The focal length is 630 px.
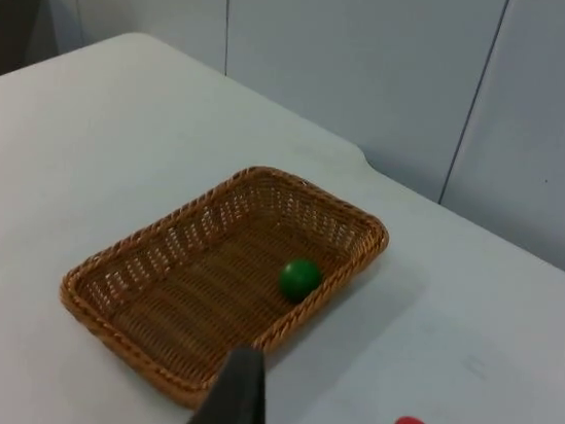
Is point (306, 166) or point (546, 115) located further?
point (306, 166)

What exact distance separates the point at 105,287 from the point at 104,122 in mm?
354

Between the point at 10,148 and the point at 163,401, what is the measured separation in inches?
17.25

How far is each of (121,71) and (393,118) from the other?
0.44m

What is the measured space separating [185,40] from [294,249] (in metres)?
0.52

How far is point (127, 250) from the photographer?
0.61m

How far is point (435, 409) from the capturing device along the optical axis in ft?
1.88

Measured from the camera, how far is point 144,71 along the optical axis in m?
1.01

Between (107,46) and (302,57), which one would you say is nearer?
(302,57)

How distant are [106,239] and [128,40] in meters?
0.51

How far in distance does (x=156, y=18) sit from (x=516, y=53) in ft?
2.07

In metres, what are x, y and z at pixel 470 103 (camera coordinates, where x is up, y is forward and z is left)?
(0.129, 0.758, -0.224)

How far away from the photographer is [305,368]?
1.938 ft

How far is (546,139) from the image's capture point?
2.352 ft

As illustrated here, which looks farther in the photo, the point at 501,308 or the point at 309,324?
the point at 501,308

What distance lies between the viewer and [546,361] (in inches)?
24.81

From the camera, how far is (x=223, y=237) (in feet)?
2.31

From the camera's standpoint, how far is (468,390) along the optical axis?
592 millimetres

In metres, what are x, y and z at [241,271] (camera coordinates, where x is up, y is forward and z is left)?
(-0.063, 0.667, 0.044)

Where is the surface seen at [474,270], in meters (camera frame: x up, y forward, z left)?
(-0.066, 0.722, -0.219)

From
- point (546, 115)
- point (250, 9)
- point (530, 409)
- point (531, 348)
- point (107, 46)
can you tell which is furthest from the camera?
point (107, 46)

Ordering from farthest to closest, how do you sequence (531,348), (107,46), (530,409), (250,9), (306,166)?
(107,46), (250,9), (306,166), (531,348), (530,409)

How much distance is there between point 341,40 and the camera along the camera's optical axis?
84.2cm
